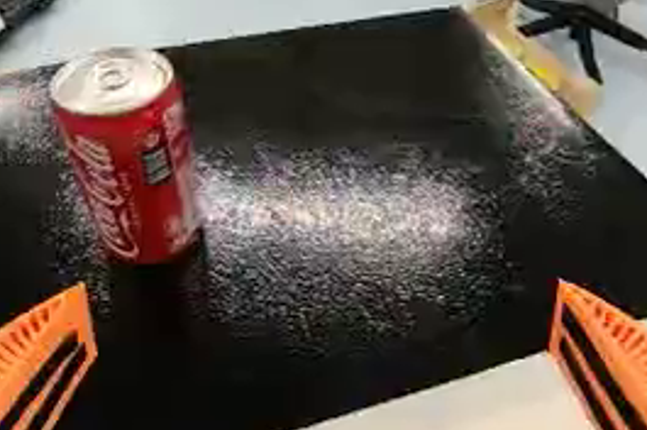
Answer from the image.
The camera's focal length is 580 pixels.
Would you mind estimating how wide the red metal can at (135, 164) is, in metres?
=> 0.055 metres
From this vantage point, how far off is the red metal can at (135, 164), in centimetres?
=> 26.8 centimetres
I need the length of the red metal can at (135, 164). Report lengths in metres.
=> 0.114 metres
